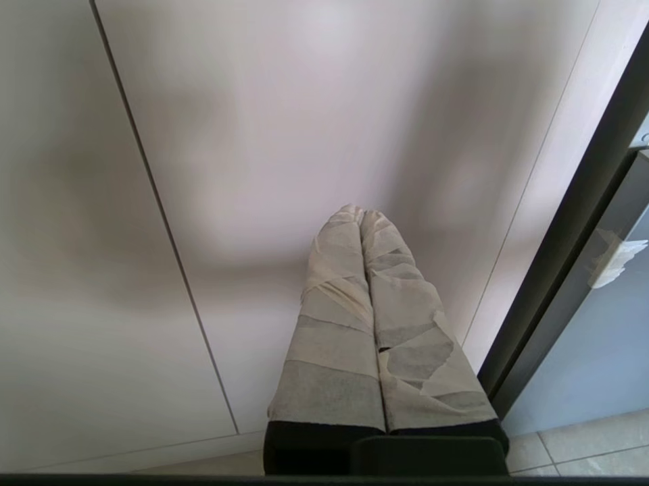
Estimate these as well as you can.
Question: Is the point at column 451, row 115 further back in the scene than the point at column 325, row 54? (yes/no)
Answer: Yes.

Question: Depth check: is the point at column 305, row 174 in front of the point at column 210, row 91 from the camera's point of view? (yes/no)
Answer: No.

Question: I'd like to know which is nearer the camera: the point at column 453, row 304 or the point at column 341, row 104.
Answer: point at column 341, row 104

